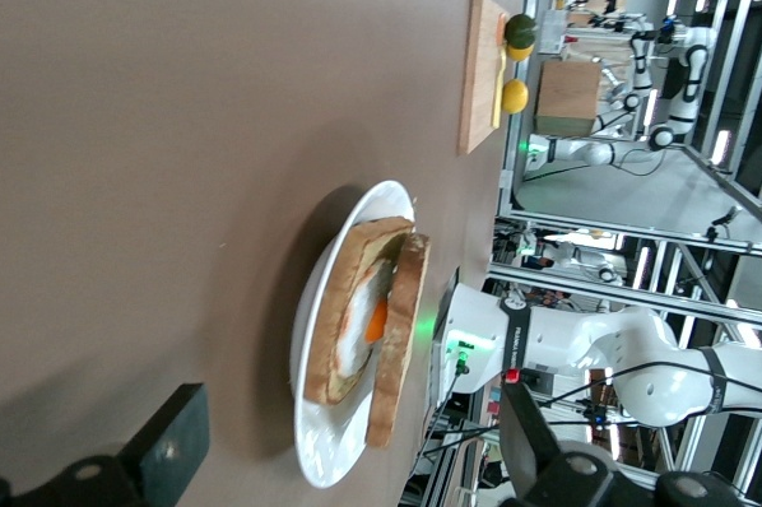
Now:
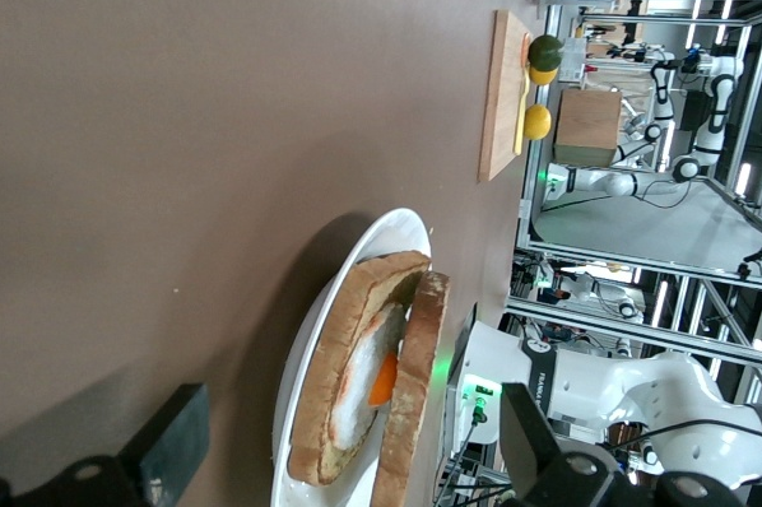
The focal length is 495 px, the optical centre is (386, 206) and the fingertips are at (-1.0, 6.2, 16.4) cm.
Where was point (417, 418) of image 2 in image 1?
[404, 347]
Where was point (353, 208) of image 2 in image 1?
[347, 181]
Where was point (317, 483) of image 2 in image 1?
[325, 403]
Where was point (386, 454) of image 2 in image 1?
[380, 377]
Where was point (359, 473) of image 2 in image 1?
[359, 399]
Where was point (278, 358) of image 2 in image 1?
[292, 304]
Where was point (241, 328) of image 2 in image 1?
[263, 280]
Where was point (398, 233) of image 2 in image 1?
[385, 202]
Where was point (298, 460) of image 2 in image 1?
[310, 384]
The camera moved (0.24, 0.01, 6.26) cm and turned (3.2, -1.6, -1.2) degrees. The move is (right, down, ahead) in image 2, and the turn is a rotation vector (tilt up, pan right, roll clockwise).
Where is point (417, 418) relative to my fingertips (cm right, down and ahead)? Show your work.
Match in image 1: (404, 347)
Lens distortion: small
Without the rotation = (404, 347) rotated by (-3.2, 1.6, 1.2) degrees = (415, 378)
Disparity in y = 378 − 418 = -40 px
Pixels from centre = 378 − 206 = 172 px
Depth = (focal length × move down − pixels from centre × move ahead) ÷ disparity = (495 × 0.01 − 172 × 6.26) ÷ (-40) = (4.95 − 1076.72) ÷ (-40) = -1071.77 ÷ (-40) = 26.8 cm
Right of the camera = (x − centre x) × depth ÷ focal length = (417 − 386) × 26.8 ÷ 495 = 1.7 cm
Down from the camera = (y − centre y) × depth ÷ focal length = (418 − 206) × 26.8 ÷ 495 = 11.5 cm
Offset = (right, down, depth) − fingertips = (1.7, 11.5, 26.8) − (-1.0, 6.2, 16.4) = (2.7, 5.3, 10.4) cm
Between the fingers? no
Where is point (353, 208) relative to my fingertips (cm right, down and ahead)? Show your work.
Match in image 1: (347, 181)
Lens distortion: small
Without the rotation = (347, 181) rotated by (-3.2, 1.6, 1.2) degrees = (361, 208)
Disparity in x = 361 − 353 = 8 px, too small to triangulate
Depth by eye ≈ 31.8 cm
Right of the camera = (x − centre x) × depth ÷ focal length = (353 − 386) × 31.8 ÷ 495 = -2.1 cm
Down from the camera = (y − centre y) × depth ÷ focal length = (208 − 206) × 31.8 ÷ 495 = 0.1 cm
Offset = (right, down, depth) − fingertips = (-2.1, 0.1, 31.8) − (-1.0, 6.2, 16.4) = (-1.1, -6.1, 15.4) cm
Between the fingers? no
